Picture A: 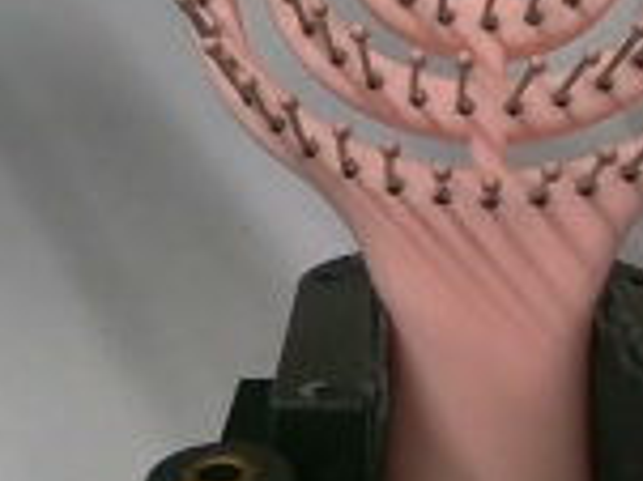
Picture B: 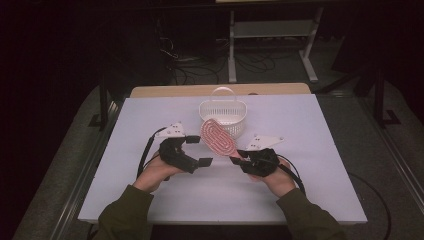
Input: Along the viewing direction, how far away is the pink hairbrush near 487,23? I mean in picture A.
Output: Around 77 mm
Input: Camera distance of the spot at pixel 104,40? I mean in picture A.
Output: Around 281 mm
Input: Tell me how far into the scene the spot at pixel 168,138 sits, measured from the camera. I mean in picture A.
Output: Around 252 mm
